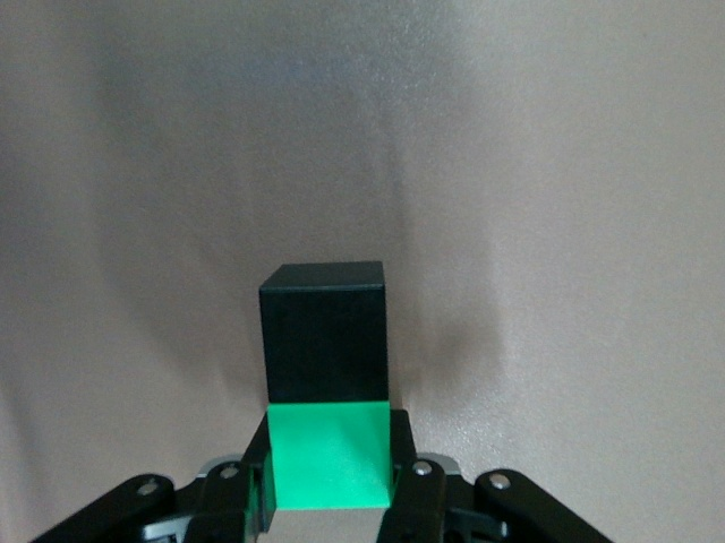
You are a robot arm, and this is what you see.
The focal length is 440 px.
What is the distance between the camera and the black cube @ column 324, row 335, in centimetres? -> around 11.7 cm
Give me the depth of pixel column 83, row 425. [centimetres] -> around 17.3 cm
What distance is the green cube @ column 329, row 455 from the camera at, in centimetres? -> around 12.1 cm
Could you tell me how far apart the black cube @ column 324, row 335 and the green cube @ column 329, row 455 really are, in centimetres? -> around 3.4 cm
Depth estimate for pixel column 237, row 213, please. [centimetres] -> around 16.1 cm
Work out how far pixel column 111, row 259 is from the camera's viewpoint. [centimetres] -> around 16.6 cm
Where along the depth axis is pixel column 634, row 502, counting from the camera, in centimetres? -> around 16.3 cm
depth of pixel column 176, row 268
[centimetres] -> around 16.5 cm
